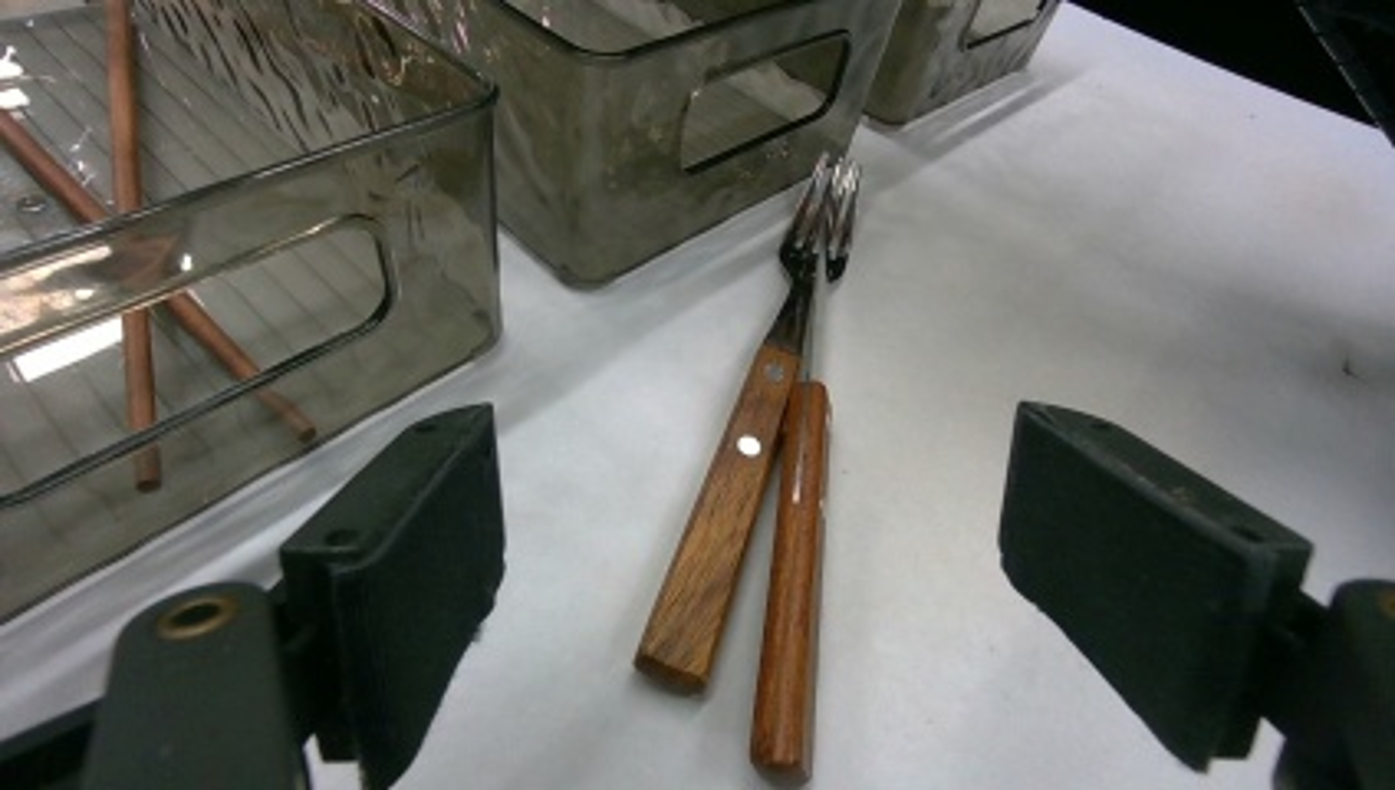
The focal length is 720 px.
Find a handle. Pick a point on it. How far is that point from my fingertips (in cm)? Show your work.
Where the fingertips would meet: at (758, 443), depth ≈ 11.4 cm
Handle: at (679, 640), depth ≈ 15.0 cm
Forward = object depth - fingertip depth = 15.0 - 11.4 = 3.6 cm
Right of the fingertips ≈ -1.3 cm
Down from the fingertips ≈ 4.4 cm
Distance = √(forward² + right² + down²) = √(3.6² + (-1.3)² + 4.4²) = 5.8 cm
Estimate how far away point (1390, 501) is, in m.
0.224
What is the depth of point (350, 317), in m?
0.202
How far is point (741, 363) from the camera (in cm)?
21.9
